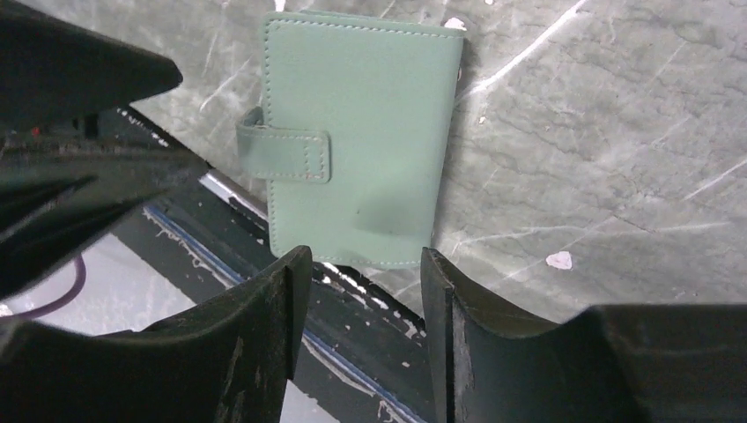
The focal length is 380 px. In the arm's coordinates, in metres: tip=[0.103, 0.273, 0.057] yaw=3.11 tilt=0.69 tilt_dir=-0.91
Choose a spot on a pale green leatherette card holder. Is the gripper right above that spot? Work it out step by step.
Pale green leatherette card holder: pixel (343, 137)
Going straight down, the gripper lands at: (396, 232)
Error right in the image ≈ -0.018 m
Error up in the image ≈ 0.042 m
Image right, in the arm's axes = (cos(yaw), sin(yaw)) = (cos(3.11), sin(3.11)) = (-1.000, 0.032)
Image up, in the arm's axes = (-sin(yaw), cos(yaw)) = (-0.032, -1.000)
Move = error right × image right + error up × image up = -0.018 × (-1.000, 0.032) + 0.042 × (-0.032, -1.000) = (0.017, -0.043) m
Goal = tip + move = (0.103, 0.273) + (0.017, -0.043) = (0.120, 0.230) m
Length of the move = √(0.017² + (-0.043)²) = 0.046 m
Lined up (within 0.02 m)? 0.046 ≥ 0.02, so no
